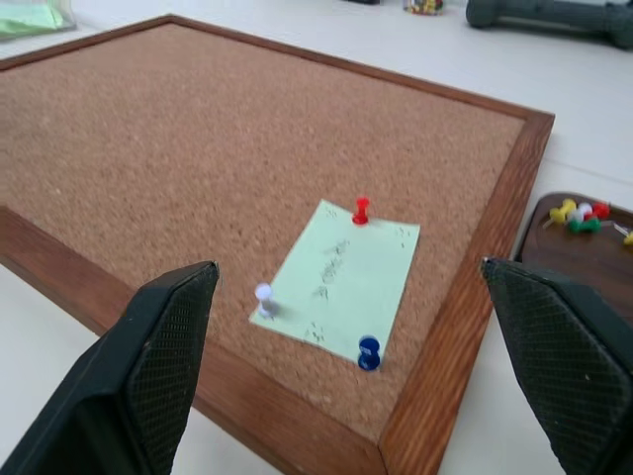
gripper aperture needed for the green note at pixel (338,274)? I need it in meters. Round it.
roughly 0.05 meters
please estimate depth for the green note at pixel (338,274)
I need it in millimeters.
About 163 millimeters from the camera.
